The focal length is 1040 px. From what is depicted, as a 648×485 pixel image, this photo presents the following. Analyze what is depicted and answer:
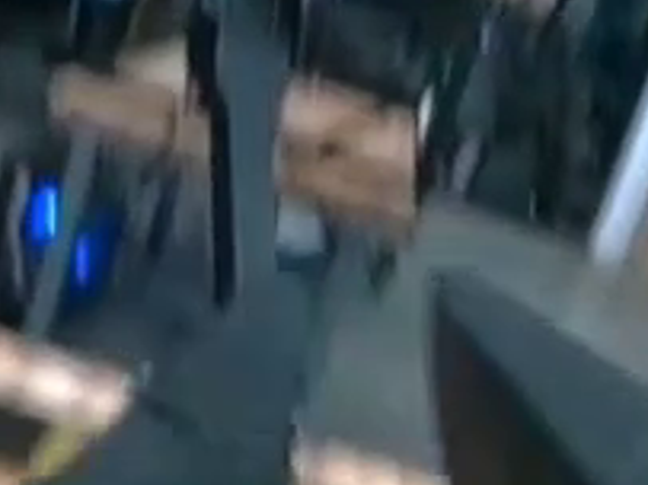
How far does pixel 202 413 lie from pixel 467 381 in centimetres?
2.8

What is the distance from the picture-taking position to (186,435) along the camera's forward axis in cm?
7.0

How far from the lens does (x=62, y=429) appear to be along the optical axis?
78.1 cm

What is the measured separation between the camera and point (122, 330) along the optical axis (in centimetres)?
273.9

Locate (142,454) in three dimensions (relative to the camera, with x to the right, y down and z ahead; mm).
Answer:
(-12, 14, 68)

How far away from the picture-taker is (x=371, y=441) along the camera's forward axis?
2.91 metres

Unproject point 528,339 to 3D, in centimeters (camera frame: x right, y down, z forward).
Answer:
(1.7, 0.8, 9.0)

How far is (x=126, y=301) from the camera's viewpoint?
113.32 inches

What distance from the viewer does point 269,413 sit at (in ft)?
0.25

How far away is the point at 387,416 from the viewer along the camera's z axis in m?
3.09

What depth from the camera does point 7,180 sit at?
108.05 inches

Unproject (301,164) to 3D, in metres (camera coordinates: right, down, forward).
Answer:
(-0.049, -0.167, 2.172)

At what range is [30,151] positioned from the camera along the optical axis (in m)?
2.83
